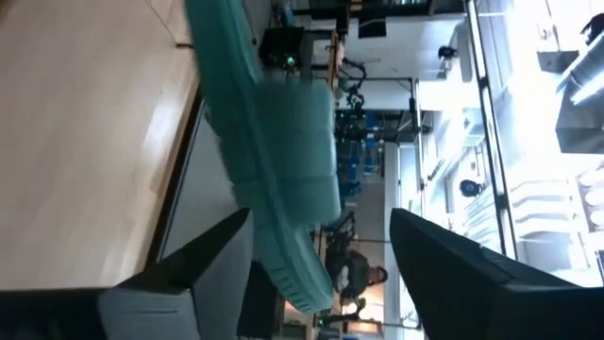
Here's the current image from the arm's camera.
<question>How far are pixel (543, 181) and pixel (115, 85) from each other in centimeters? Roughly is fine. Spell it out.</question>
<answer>Three hundred fifteen centimetres</answer>
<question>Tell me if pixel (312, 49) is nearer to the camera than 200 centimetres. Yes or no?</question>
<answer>No</answer>
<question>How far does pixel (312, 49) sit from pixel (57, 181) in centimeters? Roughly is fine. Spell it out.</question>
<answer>Three hundred eighty-eight centimetres</answer>
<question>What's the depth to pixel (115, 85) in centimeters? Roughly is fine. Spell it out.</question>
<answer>Thirty-eight centimetres</answer>
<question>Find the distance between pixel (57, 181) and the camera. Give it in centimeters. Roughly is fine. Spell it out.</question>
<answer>Thirty-one centimetres</answer>
